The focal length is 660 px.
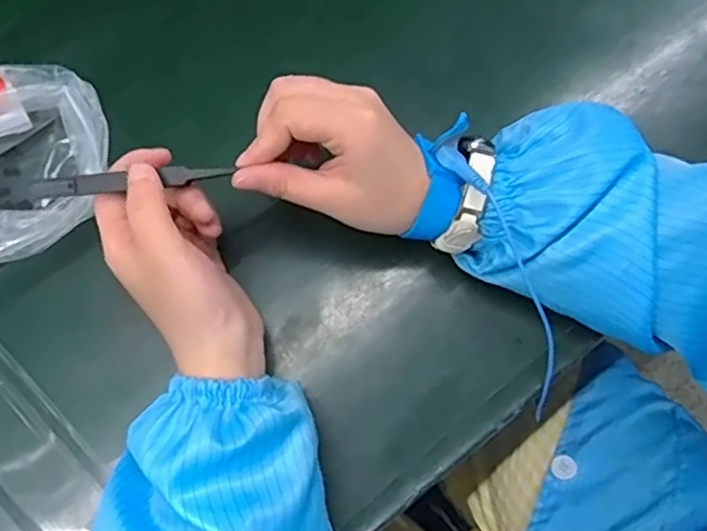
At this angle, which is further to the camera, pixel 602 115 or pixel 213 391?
pixel 602 115

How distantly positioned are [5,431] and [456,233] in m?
0.275

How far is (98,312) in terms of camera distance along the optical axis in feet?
1.305

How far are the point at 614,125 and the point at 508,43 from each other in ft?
0.392

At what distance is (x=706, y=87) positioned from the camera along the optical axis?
0.422 metres

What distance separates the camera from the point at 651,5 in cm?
43.4

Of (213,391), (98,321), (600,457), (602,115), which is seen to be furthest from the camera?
(600,457)

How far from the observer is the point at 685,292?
34.4 cm

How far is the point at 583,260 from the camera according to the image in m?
0.340

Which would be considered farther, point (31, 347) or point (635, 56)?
point (635, 56)

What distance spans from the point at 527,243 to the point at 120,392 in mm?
244

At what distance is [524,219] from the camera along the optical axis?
0.340m

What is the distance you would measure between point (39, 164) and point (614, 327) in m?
0.354

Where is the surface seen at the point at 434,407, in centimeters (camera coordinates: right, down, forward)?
(4.6, 8.1, 37.4)

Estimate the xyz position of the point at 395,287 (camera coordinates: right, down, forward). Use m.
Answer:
(0.025, 0.013, 0.387)

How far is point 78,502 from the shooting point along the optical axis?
1.173 ft

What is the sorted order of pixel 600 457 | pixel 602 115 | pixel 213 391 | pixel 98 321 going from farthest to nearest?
pixel 600 457
pixel 98 321
pixel 602 115
pixel 213 391

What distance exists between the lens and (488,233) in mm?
350

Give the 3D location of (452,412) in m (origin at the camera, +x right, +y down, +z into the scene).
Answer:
(0.056, 0.083, 0.373)

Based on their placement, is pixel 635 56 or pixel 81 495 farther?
pixel 635 56

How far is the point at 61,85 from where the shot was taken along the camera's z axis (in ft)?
1.248

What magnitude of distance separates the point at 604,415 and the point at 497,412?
234 millimetres

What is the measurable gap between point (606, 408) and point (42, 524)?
43.7cm
